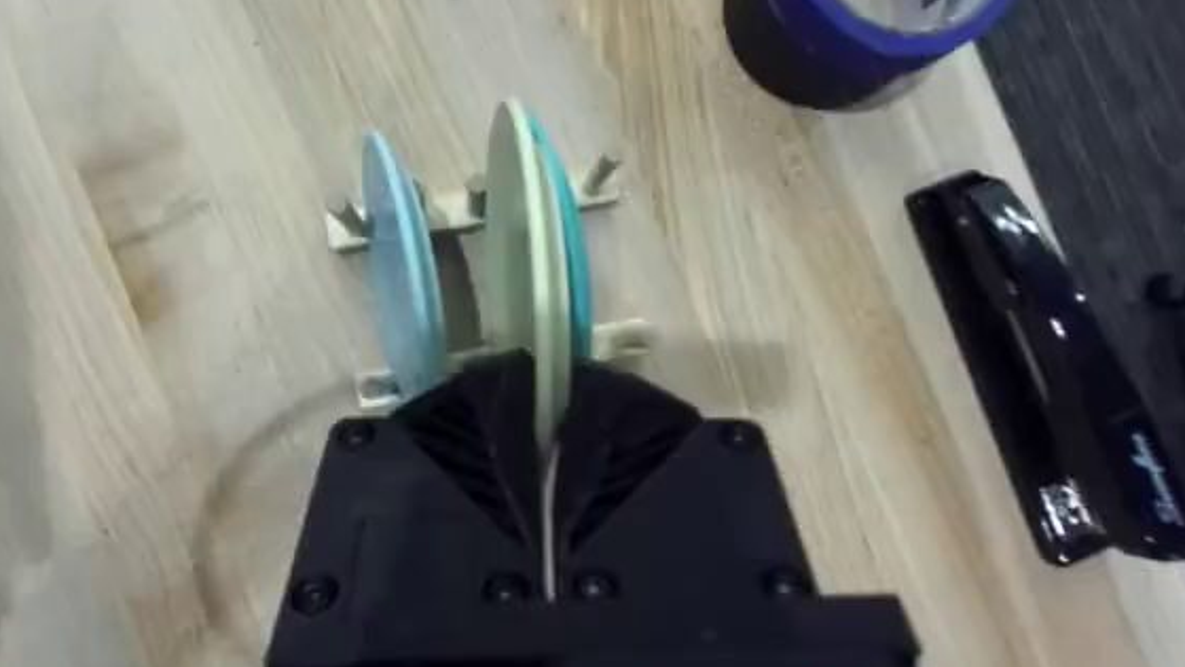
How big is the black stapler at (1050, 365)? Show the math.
Real span: about 16.7 cm
Opposite edges: (978, 175), (1121, 549)
Apparent span = sqrt((1121 - 978)^2 + (549 - 175)^2) = 400 px
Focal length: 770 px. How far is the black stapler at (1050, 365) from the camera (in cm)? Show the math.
Distance = focal length * real span / apparent span = 770 * 16.7 / 400 = 32.1 cm
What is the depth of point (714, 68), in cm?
36.1
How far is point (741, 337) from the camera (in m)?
0.355
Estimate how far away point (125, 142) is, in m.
0.333
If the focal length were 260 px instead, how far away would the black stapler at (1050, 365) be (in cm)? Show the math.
Distance = focal length * real span / apparent span = 260 * 16.7 / 400 = 10.9 cm
